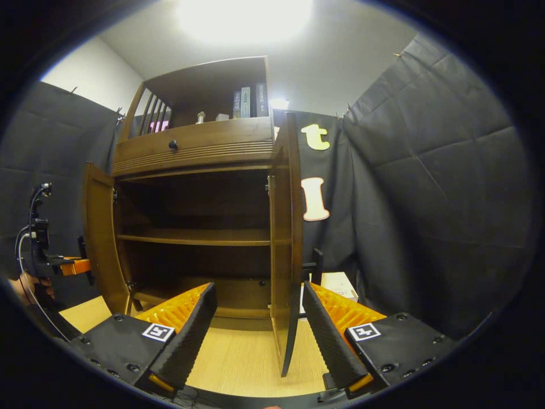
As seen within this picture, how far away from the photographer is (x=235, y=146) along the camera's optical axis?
1.488 ft

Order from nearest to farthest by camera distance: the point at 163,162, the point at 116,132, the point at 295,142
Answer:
the point at 295,142 < the point at 163,162 < the point at 116,132

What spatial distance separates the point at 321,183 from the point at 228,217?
71.5 cm

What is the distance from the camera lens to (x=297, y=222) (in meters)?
0.181

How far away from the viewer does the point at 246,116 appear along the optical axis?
1.981ft

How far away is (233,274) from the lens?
840 millimetres

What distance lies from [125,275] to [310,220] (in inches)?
43.08

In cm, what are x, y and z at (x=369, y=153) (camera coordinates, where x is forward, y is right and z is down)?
(97.0, 60.5, -35.5)

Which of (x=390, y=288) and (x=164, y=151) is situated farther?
(x=390, y=288)

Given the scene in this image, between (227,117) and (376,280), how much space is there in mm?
1240

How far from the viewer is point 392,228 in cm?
79.3

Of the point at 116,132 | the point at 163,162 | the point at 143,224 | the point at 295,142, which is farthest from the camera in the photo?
the point at 116,132

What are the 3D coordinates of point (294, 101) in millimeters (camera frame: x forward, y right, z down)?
(1406, 216, -1056)

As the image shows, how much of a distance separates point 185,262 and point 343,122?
5.341 feet

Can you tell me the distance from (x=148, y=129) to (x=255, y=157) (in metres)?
0.625

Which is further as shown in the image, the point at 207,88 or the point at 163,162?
the point at 207,88

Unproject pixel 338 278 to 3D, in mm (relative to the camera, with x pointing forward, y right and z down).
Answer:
(703, 293, 362)

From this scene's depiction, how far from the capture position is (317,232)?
3.904ft

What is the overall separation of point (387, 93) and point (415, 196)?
0.635 metres

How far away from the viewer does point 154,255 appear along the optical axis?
0.686m

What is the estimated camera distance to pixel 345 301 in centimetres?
10.3

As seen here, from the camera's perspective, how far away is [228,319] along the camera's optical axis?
1.804 ft
